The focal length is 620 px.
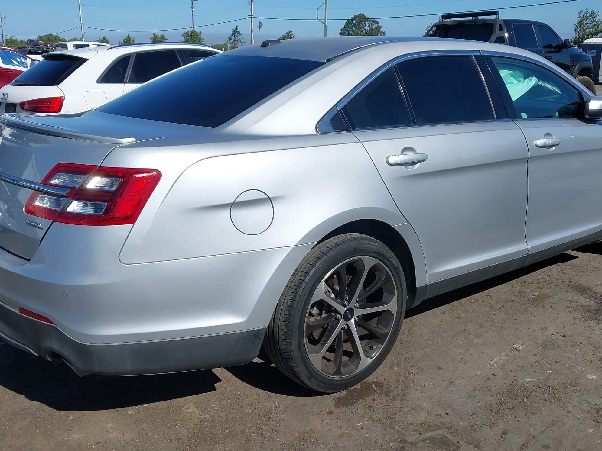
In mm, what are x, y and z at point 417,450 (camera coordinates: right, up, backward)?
(492, -947, -2612)

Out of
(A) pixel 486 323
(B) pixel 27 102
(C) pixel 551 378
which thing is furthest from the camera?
(B) pixel 27 102

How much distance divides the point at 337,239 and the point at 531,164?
5.01ft

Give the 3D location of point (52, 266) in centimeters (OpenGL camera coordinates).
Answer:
(-96, -16, -246)

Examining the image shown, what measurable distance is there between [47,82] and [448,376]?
6.89m

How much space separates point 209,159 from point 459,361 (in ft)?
5.87

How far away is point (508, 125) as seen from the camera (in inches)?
142

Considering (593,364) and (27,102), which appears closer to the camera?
(593,364)

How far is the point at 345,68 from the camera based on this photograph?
10.1ft

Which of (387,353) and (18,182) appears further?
(387,353)

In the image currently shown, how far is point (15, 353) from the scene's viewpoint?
11.4ft

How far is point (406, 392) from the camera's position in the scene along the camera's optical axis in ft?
9.98

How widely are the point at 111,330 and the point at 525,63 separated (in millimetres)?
3061

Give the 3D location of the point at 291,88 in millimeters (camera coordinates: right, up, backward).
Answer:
(-47, 658, -2951)

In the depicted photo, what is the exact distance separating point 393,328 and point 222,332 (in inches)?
39.0

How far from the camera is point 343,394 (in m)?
3.06

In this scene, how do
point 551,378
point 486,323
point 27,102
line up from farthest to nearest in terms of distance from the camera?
1. point 27,102
2. point 486,323
3. point 551,378

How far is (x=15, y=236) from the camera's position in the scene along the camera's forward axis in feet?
8.68

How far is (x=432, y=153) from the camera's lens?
3.15m

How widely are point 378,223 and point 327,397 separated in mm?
884

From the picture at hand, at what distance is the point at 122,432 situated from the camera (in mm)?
2780

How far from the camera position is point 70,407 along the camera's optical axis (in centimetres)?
297
